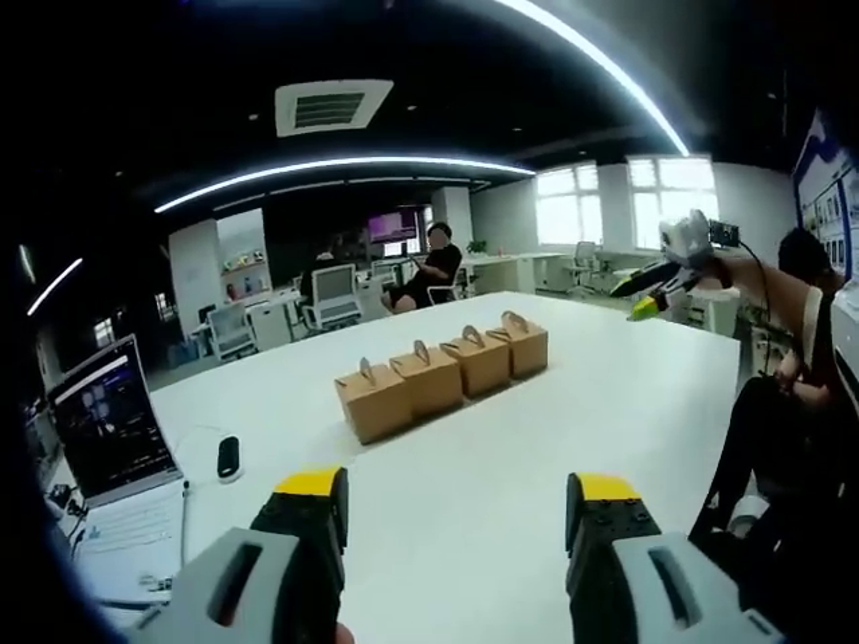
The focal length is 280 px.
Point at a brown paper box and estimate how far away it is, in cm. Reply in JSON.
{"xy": [481, 354], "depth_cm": 49.4}
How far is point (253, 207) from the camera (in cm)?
377.5
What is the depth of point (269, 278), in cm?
320.9
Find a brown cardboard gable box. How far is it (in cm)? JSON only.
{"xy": [373, 395], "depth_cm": 39.8}
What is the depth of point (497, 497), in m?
0.29
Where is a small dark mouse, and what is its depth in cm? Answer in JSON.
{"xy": [228, 450], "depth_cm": 36.1}
